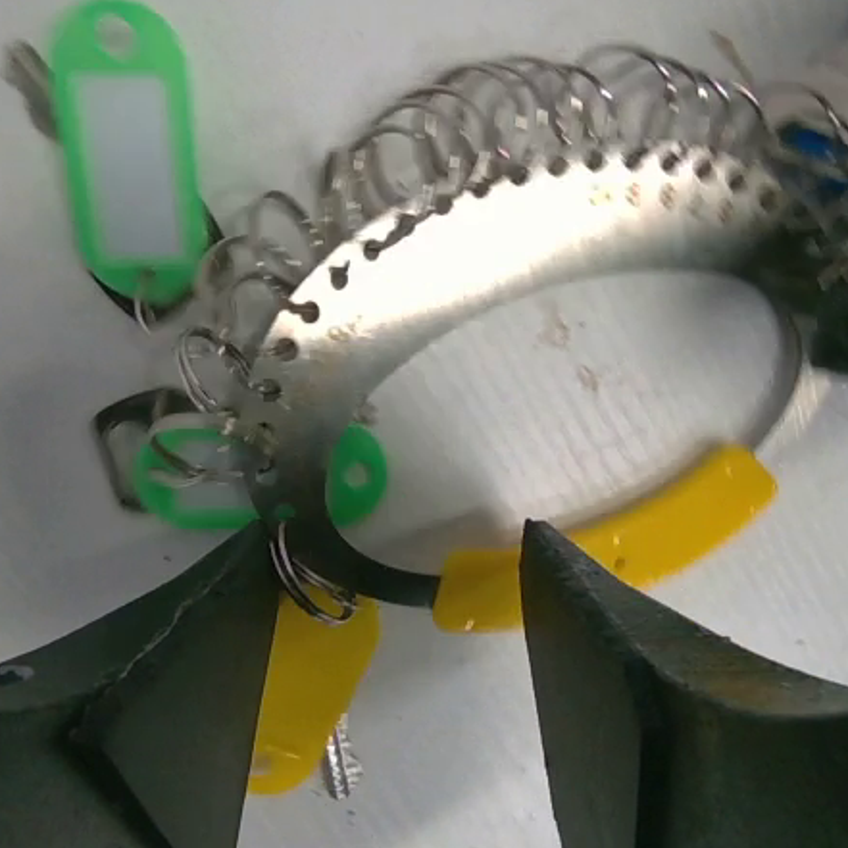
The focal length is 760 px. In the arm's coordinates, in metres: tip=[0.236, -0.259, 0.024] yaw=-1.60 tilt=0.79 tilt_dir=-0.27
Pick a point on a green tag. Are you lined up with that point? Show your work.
Green tag: pixel (118, 60)
Spot straight below the gripper: (395, 526)
Gap right in the picture ≈ -0.052 m
Gap up in the picture ≈ 0.089 m
Picture right, in the arm's axes = (cos(yaw), sin(yaw)) = (cos(-1.60), sin(-1.60)) = (-0.029, -1.000)
Picture up, in the arm's axes = (-sin(yaw), cos(yaw)) = (1.000, -0.029)
Move = gap right × picture right + gap up × picture up = -0.052 × (-0.029, -1.000) + 0.089 × (1.000, -0.029) = (0.091, 0.049) m
Target = tip + move = (0.236, -0.259) + (0.091, 0.049) = (0.327, -0.210) m
Length of the move = √(0.091² + 0.049²) = 0.103 m
Lined up (within 0.02 m)? 0.103 ≥ 0.02, so no
